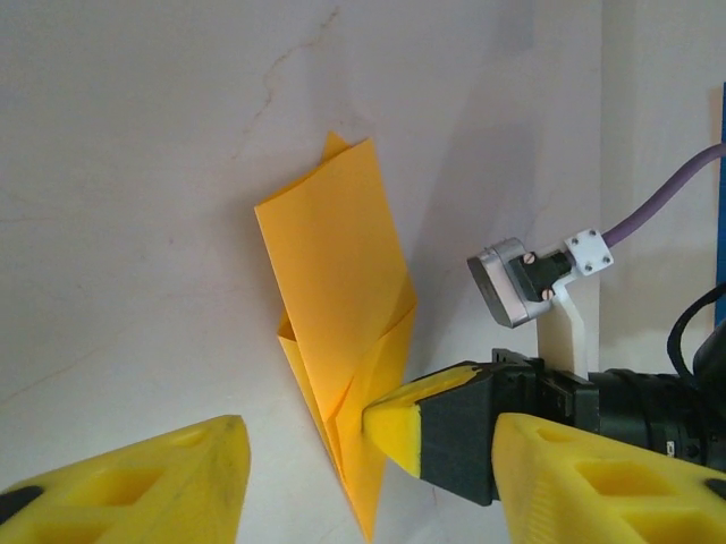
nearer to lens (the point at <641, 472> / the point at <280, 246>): The point at <641, 472>.
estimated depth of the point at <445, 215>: 29.4 centimeters.
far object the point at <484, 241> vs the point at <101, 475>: The point at <484, 241>.
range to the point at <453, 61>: 29.5 centimeters.
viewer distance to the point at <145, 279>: 14.8 centimeters.
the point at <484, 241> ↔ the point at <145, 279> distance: 25.4 centimeters.
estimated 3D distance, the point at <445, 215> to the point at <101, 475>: 25.4 centimeters.
